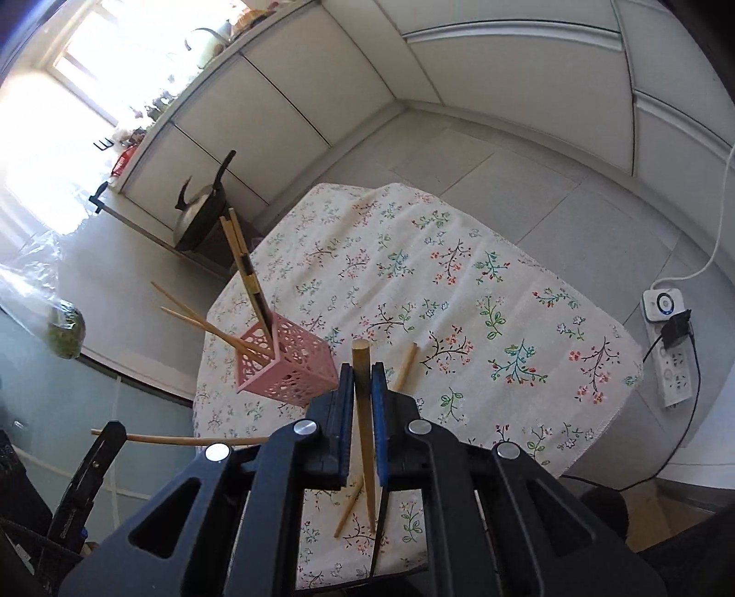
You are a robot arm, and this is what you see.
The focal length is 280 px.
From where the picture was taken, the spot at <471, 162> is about 76.2 centimeters away.
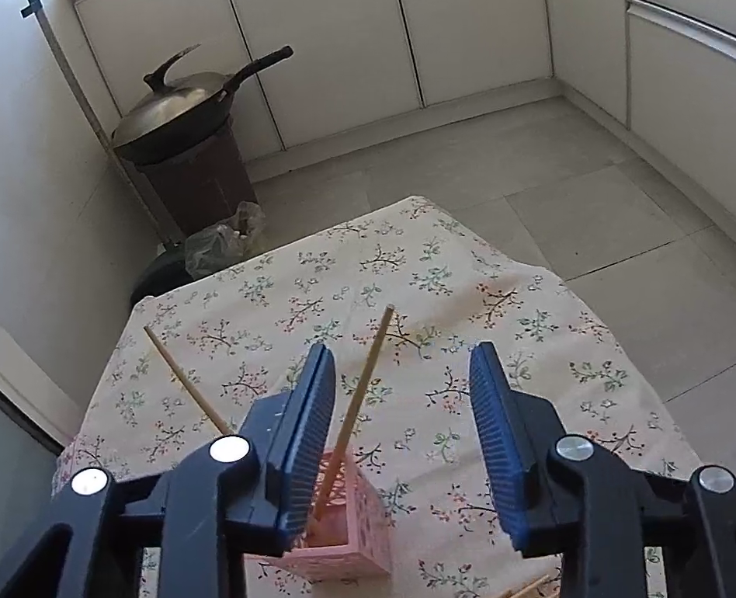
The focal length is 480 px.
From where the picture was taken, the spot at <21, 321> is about 63.9 centimeters away.
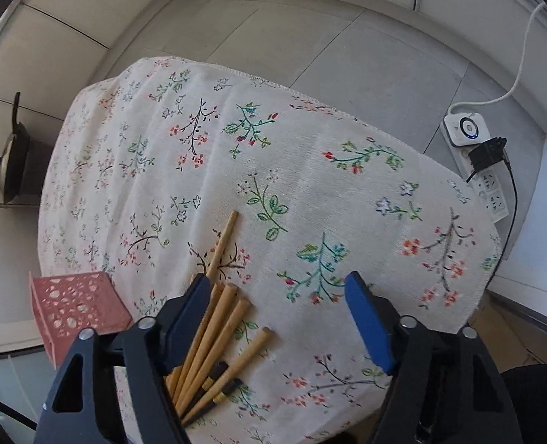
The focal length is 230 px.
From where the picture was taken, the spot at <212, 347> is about 15.6 centimeters away.
